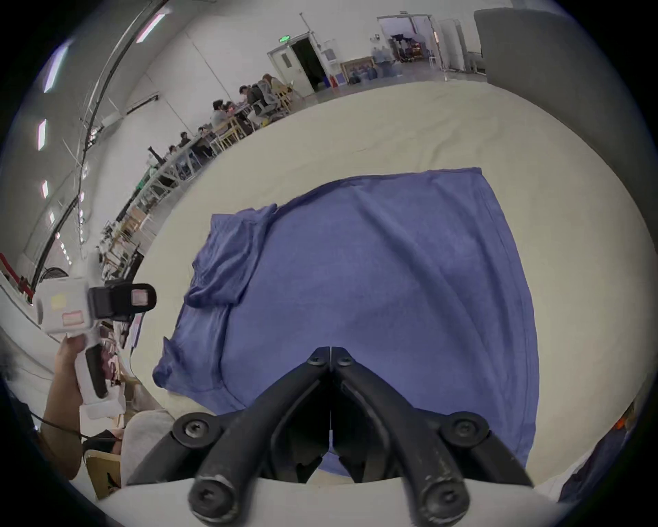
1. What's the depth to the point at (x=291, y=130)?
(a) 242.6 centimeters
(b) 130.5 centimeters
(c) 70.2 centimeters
c
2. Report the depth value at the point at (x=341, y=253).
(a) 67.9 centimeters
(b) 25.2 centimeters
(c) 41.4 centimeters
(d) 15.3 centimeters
b
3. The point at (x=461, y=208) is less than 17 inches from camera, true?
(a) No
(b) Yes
b
